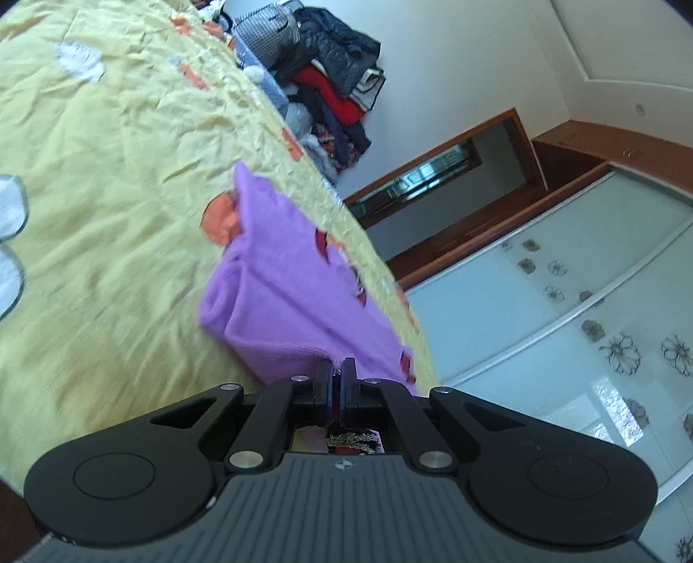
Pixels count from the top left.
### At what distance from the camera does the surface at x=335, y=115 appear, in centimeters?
192.6cm

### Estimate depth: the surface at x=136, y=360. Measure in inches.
5.7in

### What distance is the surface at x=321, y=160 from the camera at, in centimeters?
209.0cm

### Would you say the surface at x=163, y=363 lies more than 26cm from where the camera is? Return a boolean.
false

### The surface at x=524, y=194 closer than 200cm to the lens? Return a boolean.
false

